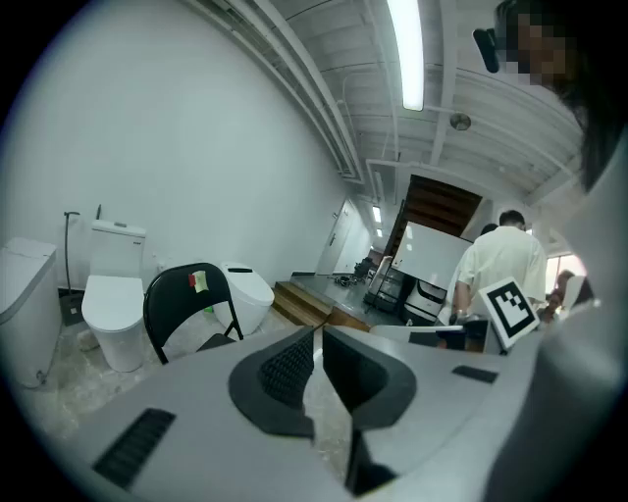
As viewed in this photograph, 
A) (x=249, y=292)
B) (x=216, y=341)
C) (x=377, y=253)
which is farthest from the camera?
(x=377, y=253)

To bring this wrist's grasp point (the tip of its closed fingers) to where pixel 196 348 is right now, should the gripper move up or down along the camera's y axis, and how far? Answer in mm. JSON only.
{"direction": "down", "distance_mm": 674}

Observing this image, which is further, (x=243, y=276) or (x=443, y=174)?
(x=443, y=174)

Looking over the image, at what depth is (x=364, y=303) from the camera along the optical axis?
285.6cm

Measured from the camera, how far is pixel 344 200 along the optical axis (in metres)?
3.539

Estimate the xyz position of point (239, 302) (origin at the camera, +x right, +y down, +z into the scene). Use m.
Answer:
(-0.651, 0.416, 1.134)

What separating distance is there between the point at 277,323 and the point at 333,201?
2591 millimetres

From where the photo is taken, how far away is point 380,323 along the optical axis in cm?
207.2

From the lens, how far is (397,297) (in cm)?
268.3

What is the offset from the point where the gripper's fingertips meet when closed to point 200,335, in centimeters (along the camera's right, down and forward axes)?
(-98.7, 64.3, 84.9)

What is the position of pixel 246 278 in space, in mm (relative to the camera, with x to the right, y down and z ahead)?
(-684, 250, 1349)

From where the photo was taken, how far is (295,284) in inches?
105.10

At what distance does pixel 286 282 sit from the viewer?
258.8 centimetres

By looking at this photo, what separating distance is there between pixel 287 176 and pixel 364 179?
168.3cm

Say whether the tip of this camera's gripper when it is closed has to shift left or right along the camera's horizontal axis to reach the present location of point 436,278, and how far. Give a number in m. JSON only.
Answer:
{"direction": "right", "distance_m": 1.953}

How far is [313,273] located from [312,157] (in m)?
2.480

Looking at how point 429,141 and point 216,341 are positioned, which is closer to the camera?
point 216,341

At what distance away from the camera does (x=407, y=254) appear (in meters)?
2.330

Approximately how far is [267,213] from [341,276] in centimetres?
291.0

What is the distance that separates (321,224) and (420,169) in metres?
2.069

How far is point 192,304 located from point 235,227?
125.4 centimetres

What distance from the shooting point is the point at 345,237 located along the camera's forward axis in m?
4.508

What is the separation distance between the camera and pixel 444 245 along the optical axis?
2.064m

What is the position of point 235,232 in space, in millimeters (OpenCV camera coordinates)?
(-924, -230, 1534)

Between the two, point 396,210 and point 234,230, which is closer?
point 234,230

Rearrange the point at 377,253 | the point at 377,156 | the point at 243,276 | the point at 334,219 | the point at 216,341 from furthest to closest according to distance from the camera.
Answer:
the point at 377,253 → the point at 334,219 → the point at 377,156 → the point at 243,276 → the point at 216,341

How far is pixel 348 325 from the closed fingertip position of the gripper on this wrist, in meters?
2.179
